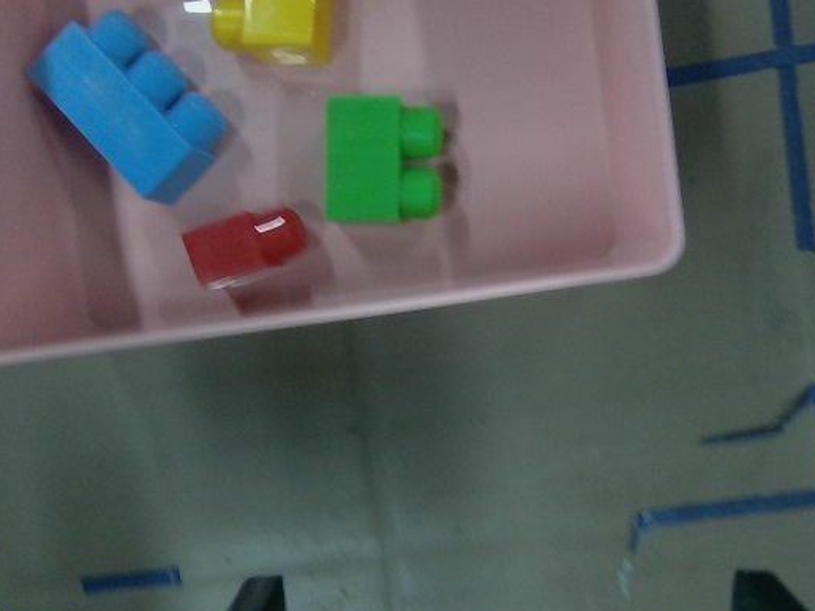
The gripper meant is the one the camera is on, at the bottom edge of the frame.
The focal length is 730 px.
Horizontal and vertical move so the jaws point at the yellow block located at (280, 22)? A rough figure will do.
Left by 4 in and up by 8 in
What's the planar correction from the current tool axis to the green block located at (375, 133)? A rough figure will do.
Left by 2 in and up by 5 in
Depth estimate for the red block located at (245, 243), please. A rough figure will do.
15 in
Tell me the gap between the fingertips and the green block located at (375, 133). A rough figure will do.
10 in
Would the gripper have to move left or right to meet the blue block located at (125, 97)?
Left
